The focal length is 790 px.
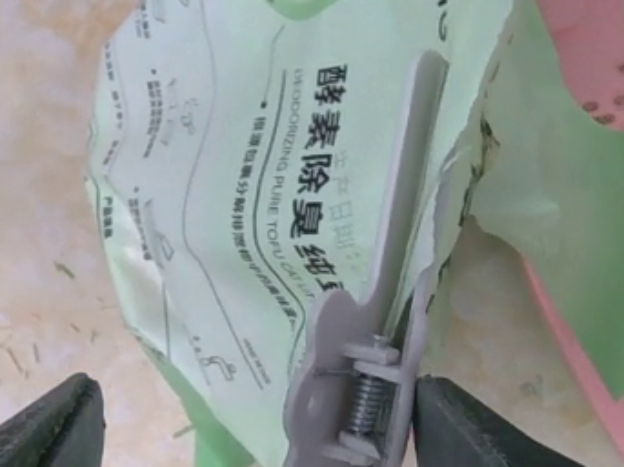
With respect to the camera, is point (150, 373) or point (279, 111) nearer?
point (279, 111)

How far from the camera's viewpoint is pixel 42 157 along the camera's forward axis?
43.2 cm

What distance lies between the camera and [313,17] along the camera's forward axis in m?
0.23

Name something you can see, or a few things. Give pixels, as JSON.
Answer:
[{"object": "grey clip", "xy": [364, 386]}]

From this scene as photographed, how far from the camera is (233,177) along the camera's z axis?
0.24 m

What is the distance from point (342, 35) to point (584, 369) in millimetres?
161

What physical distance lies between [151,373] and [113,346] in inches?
1.01

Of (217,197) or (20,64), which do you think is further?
(20,64)

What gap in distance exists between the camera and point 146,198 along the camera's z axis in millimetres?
275

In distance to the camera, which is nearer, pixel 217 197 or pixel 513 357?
pixel 217 197

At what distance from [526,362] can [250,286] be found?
0.632ft

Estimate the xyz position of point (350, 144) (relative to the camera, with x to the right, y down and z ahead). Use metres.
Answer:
(0.010, -0.024, 0.215)

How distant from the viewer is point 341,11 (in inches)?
8.92

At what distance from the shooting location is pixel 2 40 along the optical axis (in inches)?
17.46

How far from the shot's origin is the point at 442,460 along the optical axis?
123mm

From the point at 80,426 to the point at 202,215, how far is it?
0.432ft

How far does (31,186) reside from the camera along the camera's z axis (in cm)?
43.1

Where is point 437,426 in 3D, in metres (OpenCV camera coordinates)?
(0.020, 0.032, 0.128)
